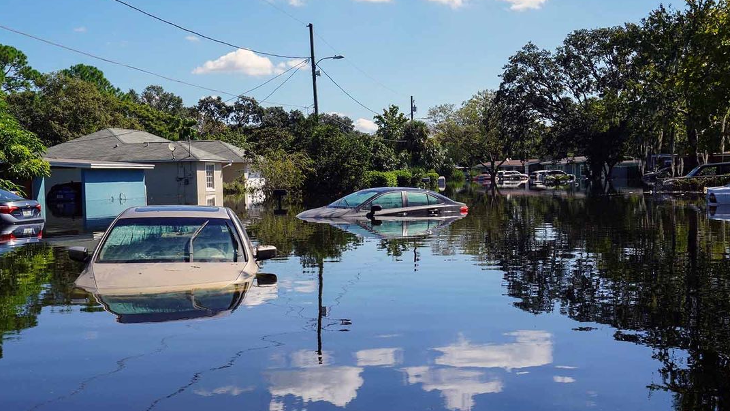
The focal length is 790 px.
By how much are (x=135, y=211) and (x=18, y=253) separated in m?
8.29

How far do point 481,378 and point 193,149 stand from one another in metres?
46.8

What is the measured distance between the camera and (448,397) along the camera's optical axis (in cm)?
597

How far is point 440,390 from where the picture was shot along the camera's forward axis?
616cm

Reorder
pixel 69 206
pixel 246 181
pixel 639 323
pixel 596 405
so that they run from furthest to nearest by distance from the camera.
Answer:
pixel 246 181 → pixel 69 206 → pixel 639 323 → pixel 596 405

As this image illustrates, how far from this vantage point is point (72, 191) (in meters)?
43.5

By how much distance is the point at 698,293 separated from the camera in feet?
35.4

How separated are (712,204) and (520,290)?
17403mm

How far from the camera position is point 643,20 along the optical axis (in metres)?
54.9

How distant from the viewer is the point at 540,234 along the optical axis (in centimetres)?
2102

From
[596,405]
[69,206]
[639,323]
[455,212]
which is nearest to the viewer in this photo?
[596,405]

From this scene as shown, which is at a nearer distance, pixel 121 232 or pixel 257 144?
pixel 121 232

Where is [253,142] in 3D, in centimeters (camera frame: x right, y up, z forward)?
(-888, 500, 6287)

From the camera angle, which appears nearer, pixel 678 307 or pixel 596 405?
pixel 596 405

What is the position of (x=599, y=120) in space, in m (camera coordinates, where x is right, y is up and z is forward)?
(18.04, 6.49, 60.29)

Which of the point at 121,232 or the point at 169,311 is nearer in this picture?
the point at 169,311

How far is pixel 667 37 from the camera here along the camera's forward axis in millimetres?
48935

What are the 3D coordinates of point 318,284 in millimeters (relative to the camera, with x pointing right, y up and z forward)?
(-724, -1228, 12254)

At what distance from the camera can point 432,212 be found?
26200 millimetres

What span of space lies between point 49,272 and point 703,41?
19.9 m

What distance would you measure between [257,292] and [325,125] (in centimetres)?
4544

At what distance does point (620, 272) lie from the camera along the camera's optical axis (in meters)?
13.1

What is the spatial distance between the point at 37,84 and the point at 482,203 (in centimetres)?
4221
